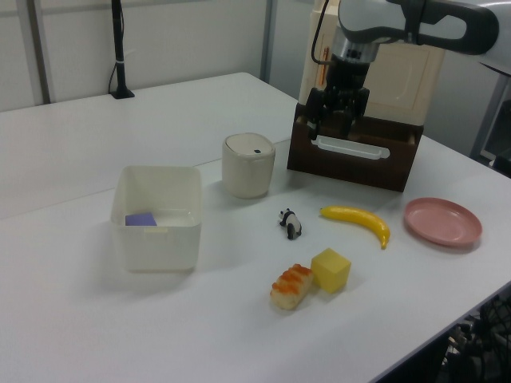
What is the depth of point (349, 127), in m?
1.019
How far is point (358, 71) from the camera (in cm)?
90.6
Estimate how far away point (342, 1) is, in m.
0.756
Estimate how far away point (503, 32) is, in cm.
62.0
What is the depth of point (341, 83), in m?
0.919
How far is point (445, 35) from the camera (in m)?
0.656
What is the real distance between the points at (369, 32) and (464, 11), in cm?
14.5
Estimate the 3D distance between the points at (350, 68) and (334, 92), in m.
0.056
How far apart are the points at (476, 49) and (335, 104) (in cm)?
33.6
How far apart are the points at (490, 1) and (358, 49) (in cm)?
27.1
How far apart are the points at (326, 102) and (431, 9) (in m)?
0.322
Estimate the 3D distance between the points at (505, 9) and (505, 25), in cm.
2.1
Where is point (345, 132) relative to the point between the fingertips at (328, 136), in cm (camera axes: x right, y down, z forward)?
3.8, -1.1, 1.9
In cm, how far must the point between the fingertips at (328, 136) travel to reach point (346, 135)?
4.4
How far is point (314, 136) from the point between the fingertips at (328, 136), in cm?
5.1
